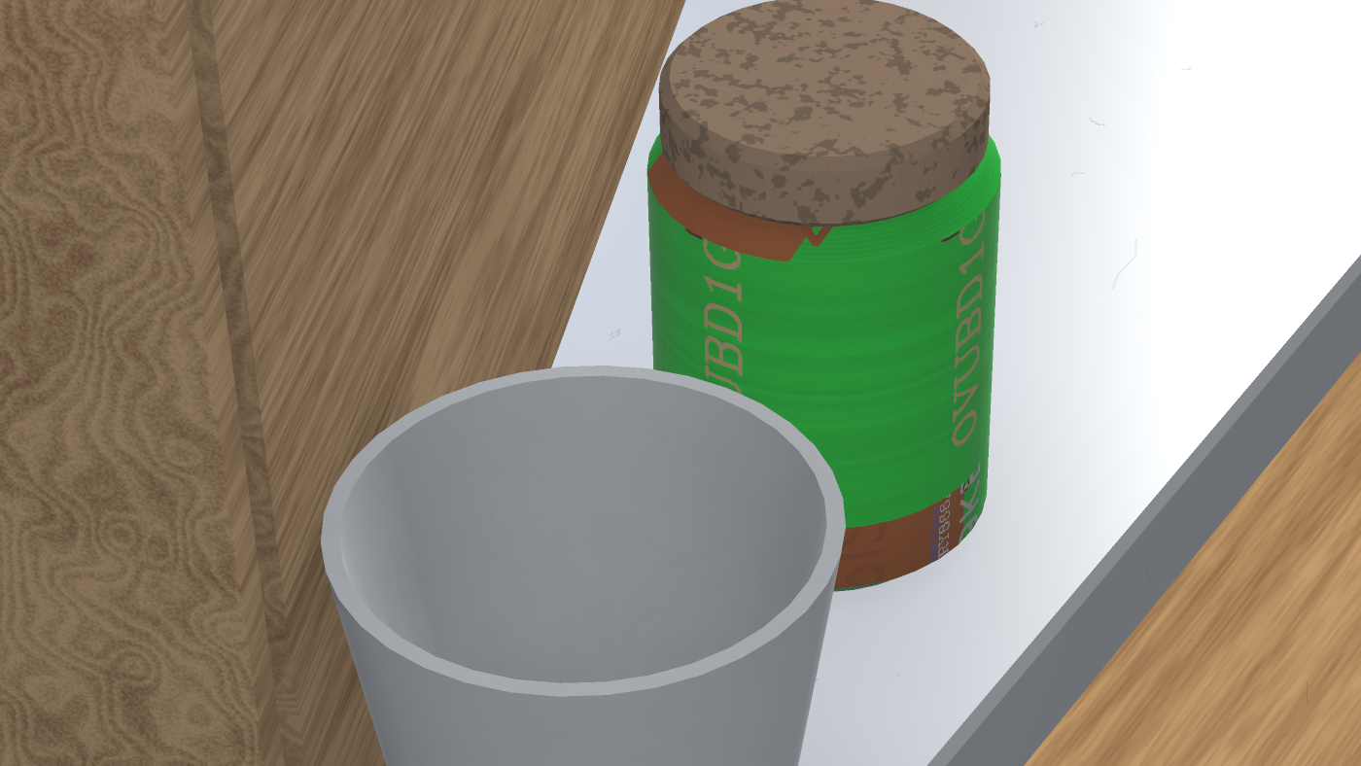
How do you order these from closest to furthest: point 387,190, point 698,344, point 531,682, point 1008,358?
1. point 531,682
2. point 387,190
3. point 698,344
4. point 1008,358

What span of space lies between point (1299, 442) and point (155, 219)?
1.516 meters

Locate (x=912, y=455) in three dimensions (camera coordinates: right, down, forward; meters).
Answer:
(0.044, 0.014, 0.610)

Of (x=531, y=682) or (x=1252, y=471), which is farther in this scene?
(x=1252, y=471)

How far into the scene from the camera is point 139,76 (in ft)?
1.439

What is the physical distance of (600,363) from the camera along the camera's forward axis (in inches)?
27.38

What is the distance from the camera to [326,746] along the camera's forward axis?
537 millimetres

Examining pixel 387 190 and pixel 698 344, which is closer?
pixel 387 190

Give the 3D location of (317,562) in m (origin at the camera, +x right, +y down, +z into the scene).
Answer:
(-0.059, 0.029, 0.521)

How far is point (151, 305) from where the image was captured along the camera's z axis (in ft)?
1.516

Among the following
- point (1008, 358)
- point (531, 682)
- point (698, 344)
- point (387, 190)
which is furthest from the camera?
point (1008, 358)

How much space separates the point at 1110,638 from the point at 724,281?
124 mm

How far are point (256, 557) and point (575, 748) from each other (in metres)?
0.058

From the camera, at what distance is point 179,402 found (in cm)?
47.2

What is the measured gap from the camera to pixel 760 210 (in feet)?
1.896

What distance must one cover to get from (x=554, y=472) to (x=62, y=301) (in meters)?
0.116

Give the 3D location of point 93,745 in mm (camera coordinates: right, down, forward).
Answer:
(-95, 58, 518)

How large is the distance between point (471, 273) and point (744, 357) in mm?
56

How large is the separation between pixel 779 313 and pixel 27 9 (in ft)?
0.619

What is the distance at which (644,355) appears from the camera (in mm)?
697

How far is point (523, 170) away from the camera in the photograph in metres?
0.648

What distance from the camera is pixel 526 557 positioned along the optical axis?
22.06 inches
